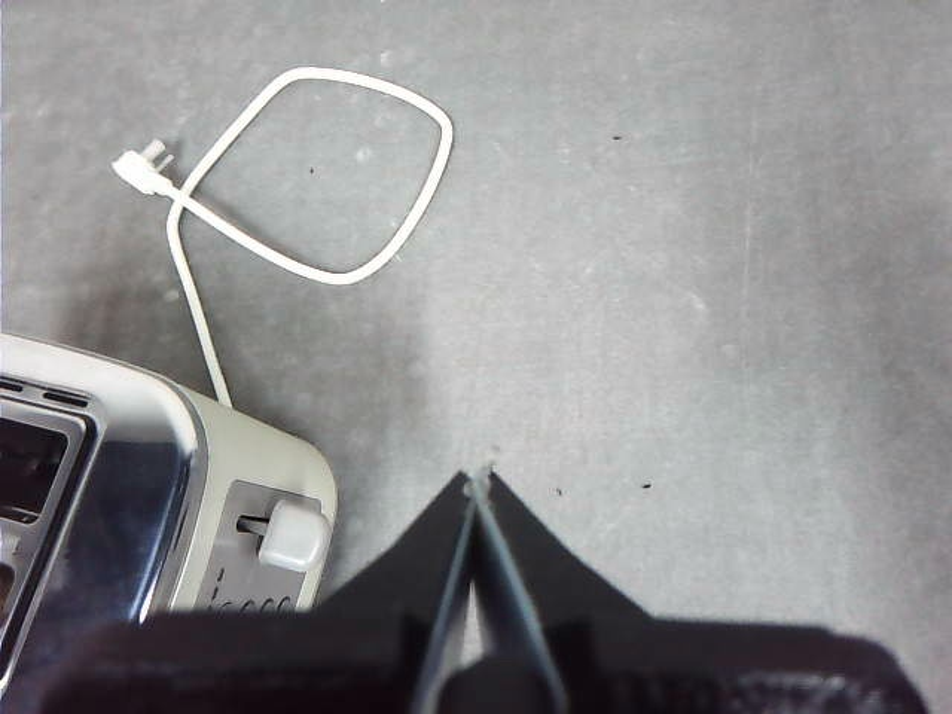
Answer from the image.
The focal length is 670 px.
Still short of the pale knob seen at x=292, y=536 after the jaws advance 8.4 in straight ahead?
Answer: no
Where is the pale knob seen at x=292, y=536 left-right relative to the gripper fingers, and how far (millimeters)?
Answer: left by 81 mm
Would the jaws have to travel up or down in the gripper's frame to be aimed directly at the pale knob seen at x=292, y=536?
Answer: down
